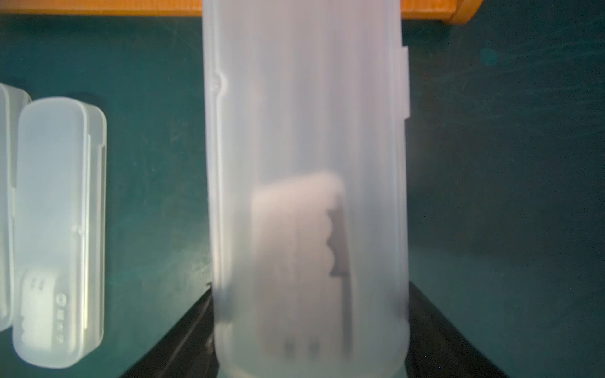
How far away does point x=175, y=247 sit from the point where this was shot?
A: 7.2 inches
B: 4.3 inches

A

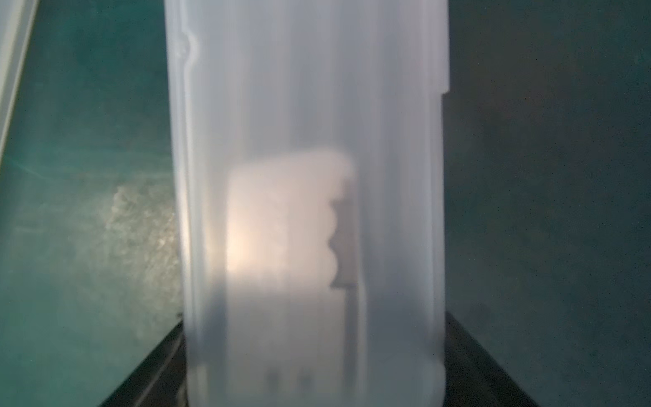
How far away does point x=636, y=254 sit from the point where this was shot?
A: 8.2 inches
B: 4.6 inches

B

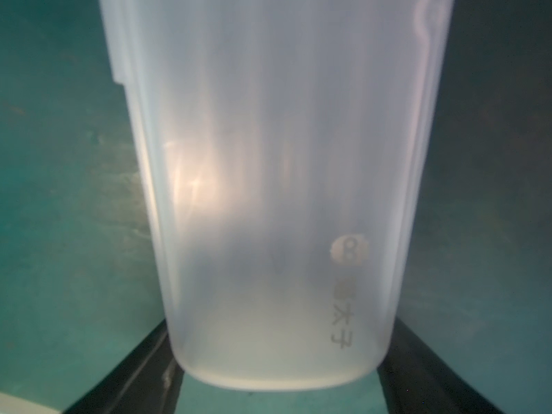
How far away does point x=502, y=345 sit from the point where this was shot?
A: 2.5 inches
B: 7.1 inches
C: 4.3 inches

C

